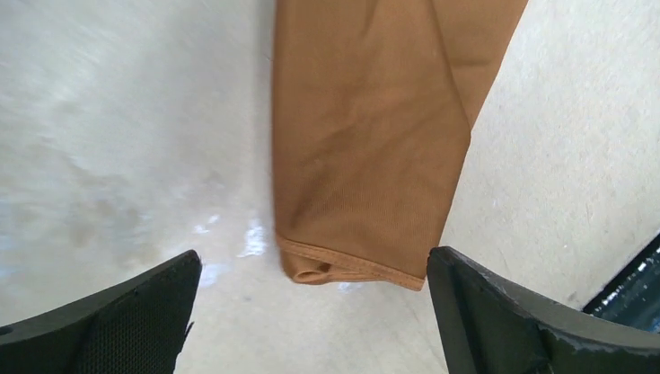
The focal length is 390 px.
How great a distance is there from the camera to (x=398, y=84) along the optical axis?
0.661 feet

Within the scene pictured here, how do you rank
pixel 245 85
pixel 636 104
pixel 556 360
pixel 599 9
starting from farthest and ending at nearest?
pixel 636 104
pixel 599 9
pixel 245 85
pixel 556 360

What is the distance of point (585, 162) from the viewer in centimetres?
26.5

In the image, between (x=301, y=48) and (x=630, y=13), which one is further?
(x=630, y=13)

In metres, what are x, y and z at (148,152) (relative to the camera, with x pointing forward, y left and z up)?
(0.210, 0.098, 0.019)

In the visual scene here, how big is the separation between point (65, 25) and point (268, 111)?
103mm

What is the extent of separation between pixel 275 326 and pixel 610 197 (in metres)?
0.260

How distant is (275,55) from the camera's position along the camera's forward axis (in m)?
0.192

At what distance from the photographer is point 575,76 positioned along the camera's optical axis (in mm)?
242

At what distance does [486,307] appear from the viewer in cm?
10.2

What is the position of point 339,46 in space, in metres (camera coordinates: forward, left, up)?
(0.188, -0.005, 0.068)

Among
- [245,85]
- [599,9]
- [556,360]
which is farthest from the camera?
[599,9]

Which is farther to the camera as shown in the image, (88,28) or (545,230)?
(545,230)

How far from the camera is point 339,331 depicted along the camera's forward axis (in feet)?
0.883

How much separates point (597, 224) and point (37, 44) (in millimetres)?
368

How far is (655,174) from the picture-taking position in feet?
0.917

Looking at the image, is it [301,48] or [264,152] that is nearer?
[301,48]

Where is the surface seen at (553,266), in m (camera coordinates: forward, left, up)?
(0.288, -0.171, -0.061)

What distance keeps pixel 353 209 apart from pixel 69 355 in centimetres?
15.9

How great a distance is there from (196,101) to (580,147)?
25.0cm

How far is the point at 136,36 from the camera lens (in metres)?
0.192

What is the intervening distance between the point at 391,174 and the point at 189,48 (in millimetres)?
126

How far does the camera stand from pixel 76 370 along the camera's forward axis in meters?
0.079
